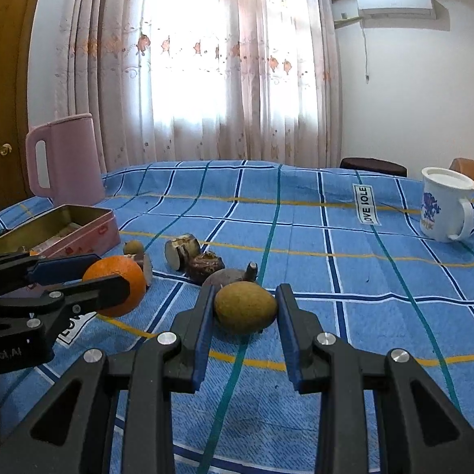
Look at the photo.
How far is the white mug at (447, 209) from where the picture was taken? (in cm) Format: JSON
Answer: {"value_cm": 27.3}
Camera distance of the brown-green fruit at (244, 306)? (in cm) Format: JSON
Answer: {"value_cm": 10.2}
Tell me how wide the brown-green fruit at (244, 306) is. (in cm) Format: JSON
Answer: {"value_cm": 2.7}
